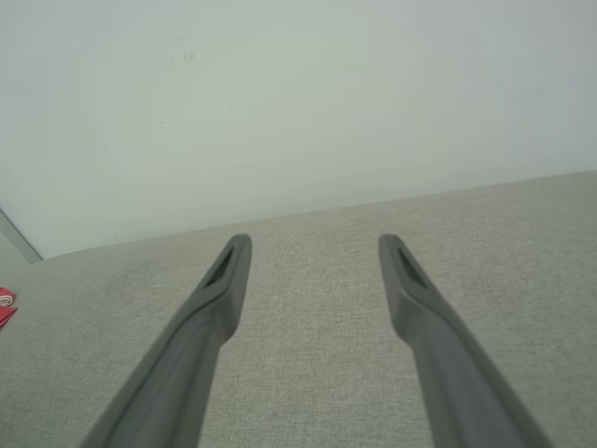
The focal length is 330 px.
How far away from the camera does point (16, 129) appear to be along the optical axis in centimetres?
68.3

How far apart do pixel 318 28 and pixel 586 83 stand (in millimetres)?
420

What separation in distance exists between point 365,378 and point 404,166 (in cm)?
43.4

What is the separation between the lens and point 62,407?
0.919 feet

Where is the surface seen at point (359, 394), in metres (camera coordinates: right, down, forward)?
(0.042, 0.117, 0.217)

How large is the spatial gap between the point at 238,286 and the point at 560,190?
0.426m

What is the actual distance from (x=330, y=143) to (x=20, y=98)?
0.629 meters

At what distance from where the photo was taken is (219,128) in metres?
0.599

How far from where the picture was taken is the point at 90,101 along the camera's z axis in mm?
621

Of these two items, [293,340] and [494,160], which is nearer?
[293,340]

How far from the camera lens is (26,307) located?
45.8 centimetres

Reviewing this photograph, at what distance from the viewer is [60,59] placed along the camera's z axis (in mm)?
589

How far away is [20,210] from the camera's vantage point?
808 mm

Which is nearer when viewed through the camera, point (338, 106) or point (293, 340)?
point (293, 340)

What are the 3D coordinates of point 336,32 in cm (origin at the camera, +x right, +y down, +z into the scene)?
(5.8, -29.3, 49.0)

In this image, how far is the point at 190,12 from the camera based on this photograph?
512mm

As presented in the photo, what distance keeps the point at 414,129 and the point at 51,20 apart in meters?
0.656

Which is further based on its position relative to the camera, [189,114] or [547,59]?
[189,114]

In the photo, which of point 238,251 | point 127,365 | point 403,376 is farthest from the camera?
point 127,365

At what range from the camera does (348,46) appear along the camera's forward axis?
19.53 inches

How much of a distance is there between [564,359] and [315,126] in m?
0.474

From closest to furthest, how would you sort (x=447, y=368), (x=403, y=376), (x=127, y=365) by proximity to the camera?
(x=447, y=368) < (x=403, y=376) < (x=127, y=365)

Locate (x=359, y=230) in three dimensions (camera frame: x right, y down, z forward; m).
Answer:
(0.075, 0.008, 0.390)
